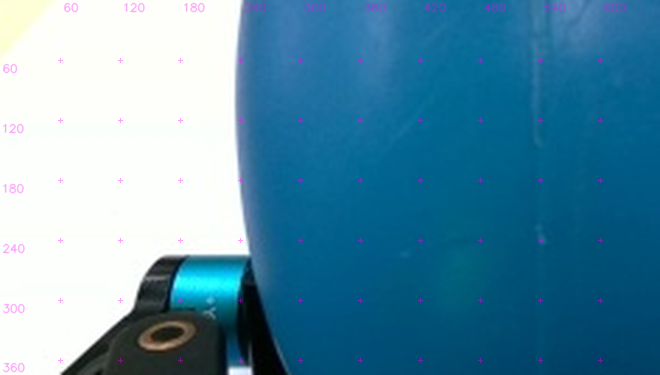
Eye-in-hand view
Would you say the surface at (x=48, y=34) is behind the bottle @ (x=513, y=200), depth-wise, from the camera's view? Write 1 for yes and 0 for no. 1
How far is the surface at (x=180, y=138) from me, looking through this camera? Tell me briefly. From the viewpoint of this photo, the surface at (x=180, y=138) is 0.336 m away.
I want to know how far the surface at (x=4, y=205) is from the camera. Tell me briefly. Along the camera's viewing axis, the surface at (x=4, y=205) is 0.328 m out.
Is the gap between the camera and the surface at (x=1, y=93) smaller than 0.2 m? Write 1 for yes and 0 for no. 0
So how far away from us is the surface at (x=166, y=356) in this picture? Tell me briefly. Seen from the camera, the surface at (x=166, y=356) lies at a depth of 0.075 m.
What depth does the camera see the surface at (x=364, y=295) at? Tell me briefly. The surface at (x=364, y=295) sits 0.064 m from the camera.
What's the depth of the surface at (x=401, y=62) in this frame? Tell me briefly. In camera coordinates, the surface at (x=401, y=62) has a depth of 0.059 m.
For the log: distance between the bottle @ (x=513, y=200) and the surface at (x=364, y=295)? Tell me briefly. Taking depth into account, the bottle @ (x=513, y=200) and the surface at (x=364, y=295) are 0.019 m apart.
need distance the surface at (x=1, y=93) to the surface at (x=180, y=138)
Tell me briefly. From the surface at (x=1, y=93) to the surface at (x=180, y=138) it is 0.113 m.
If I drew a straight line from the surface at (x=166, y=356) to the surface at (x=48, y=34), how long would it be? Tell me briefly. The 3D distance between the surface at (x=166, y=356) and the surface at (x=48, y=34) comes to 0.371 m.
